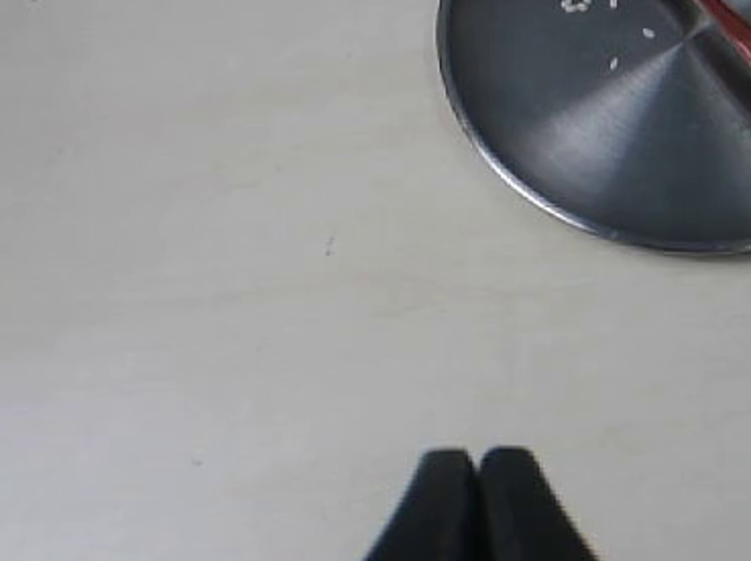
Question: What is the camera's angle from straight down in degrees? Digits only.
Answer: 22

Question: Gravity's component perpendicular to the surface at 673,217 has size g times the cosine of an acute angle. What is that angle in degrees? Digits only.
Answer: 7

